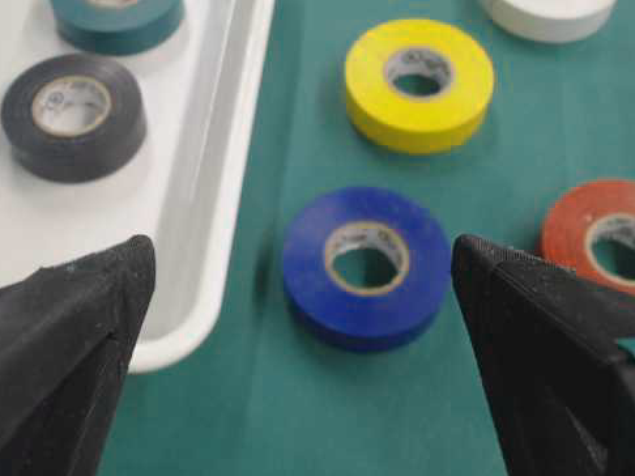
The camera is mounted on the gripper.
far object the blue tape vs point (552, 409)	the blue tape
